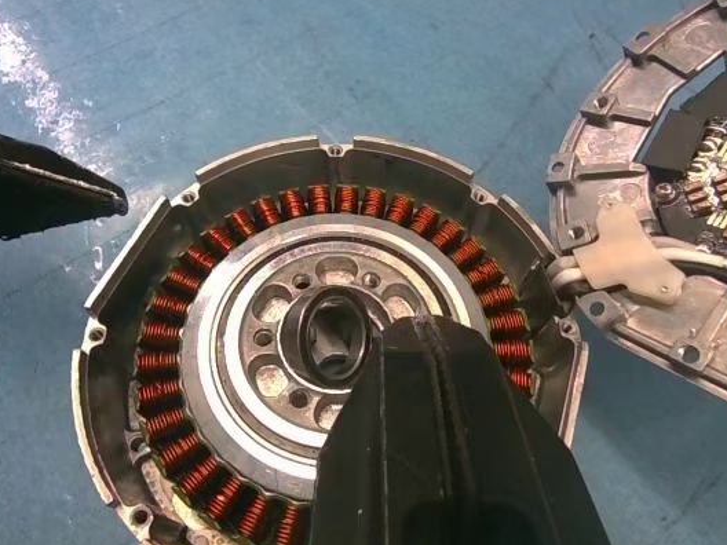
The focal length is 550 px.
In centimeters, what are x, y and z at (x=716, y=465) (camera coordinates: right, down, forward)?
(8.7, 4.8, 13.2)

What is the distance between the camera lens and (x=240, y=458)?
0.360 ft

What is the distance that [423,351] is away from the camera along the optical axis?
0.078 meters

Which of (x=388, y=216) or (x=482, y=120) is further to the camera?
(x=482, y=120)

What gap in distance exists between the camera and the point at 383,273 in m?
0.126

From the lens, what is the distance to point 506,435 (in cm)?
6.5

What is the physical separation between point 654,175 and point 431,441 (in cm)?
8.6

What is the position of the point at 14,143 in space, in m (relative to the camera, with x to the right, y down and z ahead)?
(-0.071, -0.026, 0.109)

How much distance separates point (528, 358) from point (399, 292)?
0.032 metres

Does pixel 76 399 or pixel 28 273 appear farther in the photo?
pixel 28 273

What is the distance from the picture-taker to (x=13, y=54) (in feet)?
0.637

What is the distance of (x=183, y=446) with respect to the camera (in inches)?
4.33

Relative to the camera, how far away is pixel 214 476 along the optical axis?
109 mm

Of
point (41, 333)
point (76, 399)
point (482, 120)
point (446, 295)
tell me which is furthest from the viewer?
point (482, 120)

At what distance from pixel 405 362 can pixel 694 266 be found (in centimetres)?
6.2

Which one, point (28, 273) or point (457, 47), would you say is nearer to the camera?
point (28, 273)

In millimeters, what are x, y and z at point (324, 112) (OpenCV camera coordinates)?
(-13, -55, 185)

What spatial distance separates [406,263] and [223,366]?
47mm

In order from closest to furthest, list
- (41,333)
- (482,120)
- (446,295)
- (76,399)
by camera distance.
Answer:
(76,399), (446,295), (41,333), (482,120)

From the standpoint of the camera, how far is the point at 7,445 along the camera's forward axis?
13.2 centimetres

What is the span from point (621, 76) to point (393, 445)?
0.108 m

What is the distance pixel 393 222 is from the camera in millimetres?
130

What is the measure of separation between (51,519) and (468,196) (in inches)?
4.91
